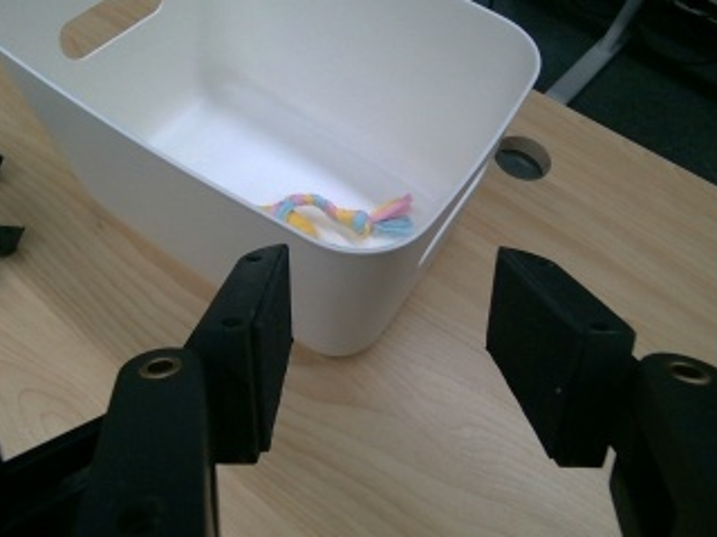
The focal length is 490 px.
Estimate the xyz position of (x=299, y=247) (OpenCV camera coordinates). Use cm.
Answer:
(-2.4, -0.9, 19.5)

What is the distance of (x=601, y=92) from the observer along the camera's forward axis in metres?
1.42

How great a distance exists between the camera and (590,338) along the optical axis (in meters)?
0.07

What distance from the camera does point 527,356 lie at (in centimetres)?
8.9

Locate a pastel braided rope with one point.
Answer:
(339, 213)

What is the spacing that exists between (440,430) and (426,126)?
0.677 feet

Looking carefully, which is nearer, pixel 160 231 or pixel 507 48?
pixel 507 48

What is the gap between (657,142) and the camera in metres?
1.34

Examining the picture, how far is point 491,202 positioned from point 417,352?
0.14 meters

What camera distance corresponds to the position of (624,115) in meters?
1.39

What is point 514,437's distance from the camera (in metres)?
0.30

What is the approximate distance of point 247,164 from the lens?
0.38 meters

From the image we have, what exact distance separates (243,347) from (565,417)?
0.05 metres

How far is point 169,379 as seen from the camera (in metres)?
0.07

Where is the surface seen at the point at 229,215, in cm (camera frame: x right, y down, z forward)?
(-5.6, -2.3, 21.0)

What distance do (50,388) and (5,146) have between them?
0.693 feet

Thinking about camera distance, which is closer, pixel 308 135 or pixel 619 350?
pixel 619 350

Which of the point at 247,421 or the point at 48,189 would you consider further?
the point at 48,189
